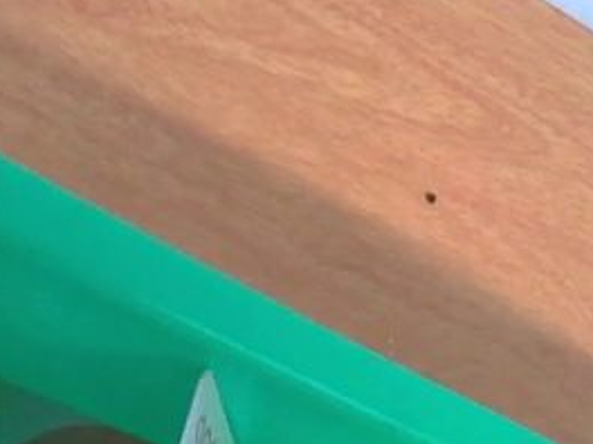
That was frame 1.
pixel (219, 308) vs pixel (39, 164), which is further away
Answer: Pixel (39, 164).
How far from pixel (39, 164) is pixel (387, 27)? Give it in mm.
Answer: 126 millimeters.
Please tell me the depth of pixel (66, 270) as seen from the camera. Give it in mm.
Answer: 110 millimeters.
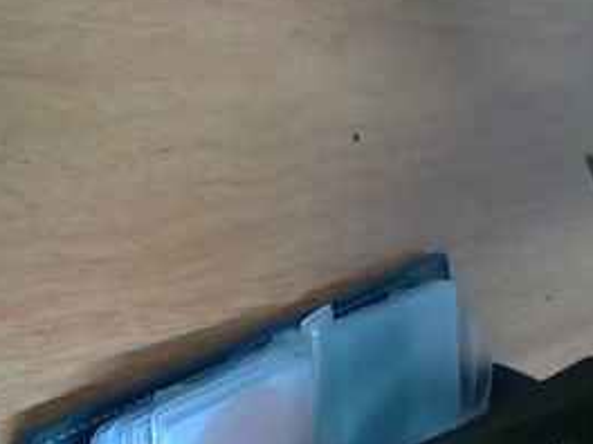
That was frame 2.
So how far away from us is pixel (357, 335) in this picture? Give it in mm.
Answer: 238 millimeters.
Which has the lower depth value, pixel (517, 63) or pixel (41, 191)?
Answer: Pixel (41, 191).
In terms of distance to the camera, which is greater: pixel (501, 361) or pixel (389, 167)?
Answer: Pixel (501, 361).
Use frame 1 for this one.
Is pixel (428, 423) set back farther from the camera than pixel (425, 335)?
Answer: No.
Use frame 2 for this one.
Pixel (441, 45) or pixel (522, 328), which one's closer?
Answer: Pixel (441, 45).
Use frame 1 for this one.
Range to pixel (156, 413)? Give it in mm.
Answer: 152 millimeters.
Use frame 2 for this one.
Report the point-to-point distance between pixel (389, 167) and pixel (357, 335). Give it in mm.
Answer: 52 millimeters.
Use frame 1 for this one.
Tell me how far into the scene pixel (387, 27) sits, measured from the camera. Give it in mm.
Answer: 280 millimeters.
